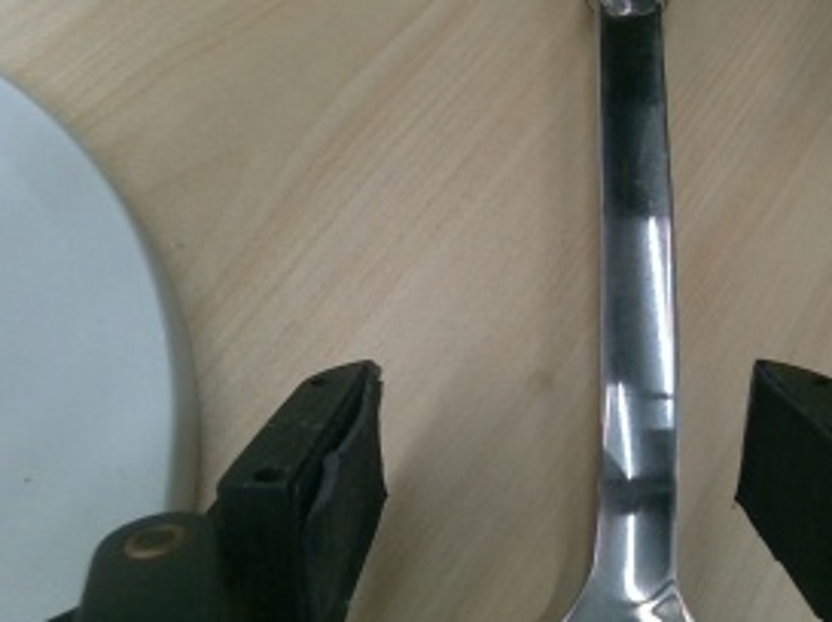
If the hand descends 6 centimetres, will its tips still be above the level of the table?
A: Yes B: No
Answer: B: No
